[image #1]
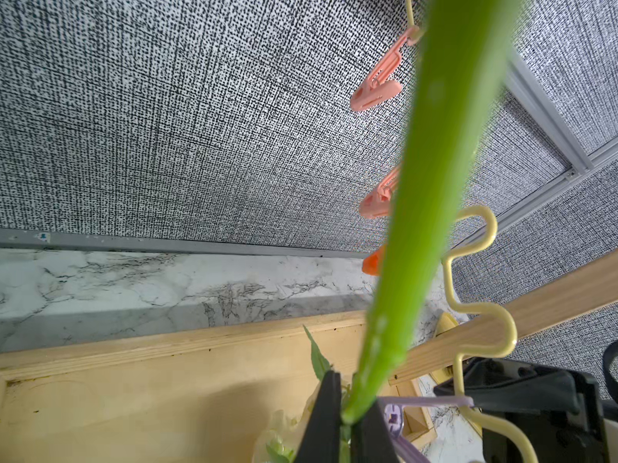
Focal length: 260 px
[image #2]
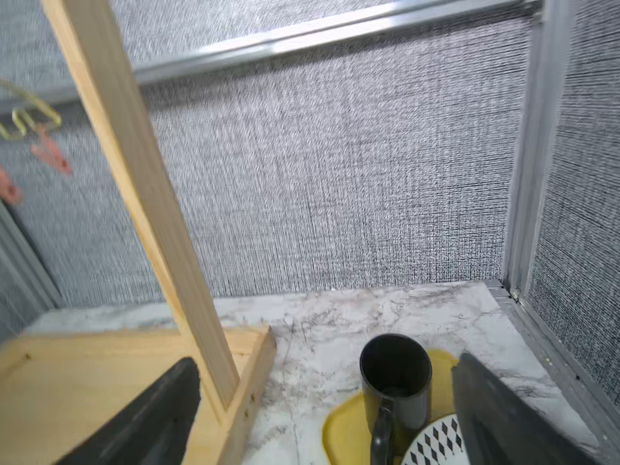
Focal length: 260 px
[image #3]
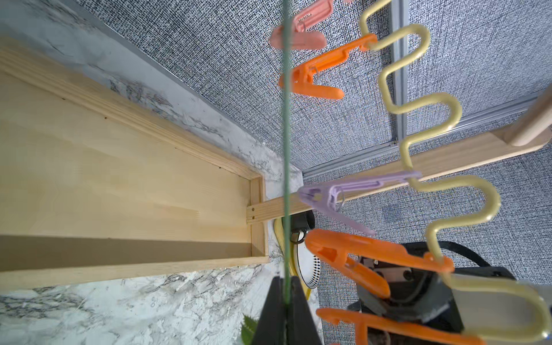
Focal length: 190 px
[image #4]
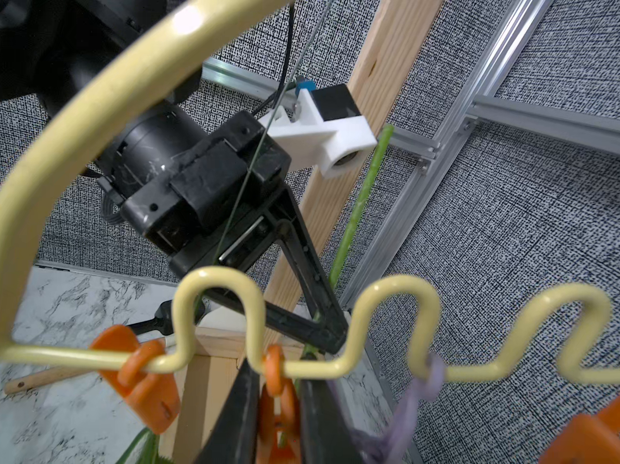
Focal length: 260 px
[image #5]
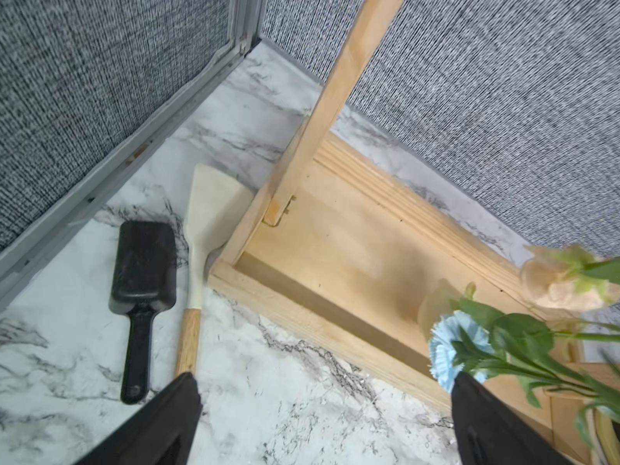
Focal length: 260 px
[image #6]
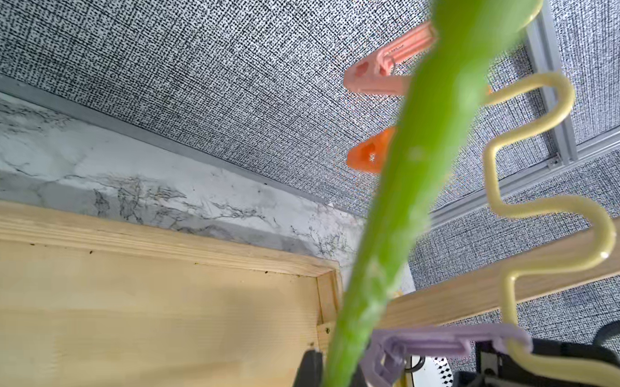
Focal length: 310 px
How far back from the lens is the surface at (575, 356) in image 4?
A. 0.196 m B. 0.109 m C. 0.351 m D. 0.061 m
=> B
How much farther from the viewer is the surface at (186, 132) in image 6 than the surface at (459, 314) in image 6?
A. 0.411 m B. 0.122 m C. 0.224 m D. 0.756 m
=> B
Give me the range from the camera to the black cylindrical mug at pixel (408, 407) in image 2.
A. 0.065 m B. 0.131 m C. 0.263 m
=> C
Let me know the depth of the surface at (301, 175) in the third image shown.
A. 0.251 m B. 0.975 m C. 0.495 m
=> B
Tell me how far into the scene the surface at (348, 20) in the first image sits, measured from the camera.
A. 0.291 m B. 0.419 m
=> A
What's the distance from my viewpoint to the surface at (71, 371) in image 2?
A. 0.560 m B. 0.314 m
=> A
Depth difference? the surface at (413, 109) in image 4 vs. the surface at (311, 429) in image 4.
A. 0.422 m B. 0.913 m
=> A
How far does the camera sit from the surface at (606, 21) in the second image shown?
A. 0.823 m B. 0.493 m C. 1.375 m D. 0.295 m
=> D
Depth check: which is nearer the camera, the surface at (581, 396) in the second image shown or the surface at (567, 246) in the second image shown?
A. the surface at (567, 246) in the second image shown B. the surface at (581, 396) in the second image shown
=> B
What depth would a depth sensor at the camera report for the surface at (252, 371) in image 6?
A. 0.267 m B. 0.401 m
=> B
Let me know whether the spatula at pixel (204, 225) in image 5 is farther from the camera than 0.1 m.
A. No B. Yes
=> B
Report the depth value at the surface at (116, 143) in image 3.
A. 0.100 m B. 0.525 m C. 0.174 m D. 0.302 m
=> D
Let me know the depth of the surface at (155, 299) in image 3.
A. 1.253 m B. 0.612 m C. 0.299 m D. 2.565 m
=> C
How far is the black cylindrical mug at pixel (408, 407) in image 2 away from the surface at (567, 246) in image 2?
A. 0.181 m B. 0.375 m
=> B
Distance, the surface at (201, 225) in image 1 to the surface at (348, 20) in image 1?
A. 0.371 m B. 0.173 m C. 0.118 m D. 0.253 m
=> A
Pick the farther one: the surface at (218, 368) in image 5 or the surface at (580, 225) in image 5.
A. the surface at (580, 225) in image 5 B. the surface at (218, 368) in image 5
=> A
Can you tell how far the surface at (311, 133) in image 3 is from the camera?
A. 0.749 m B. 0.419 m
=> A
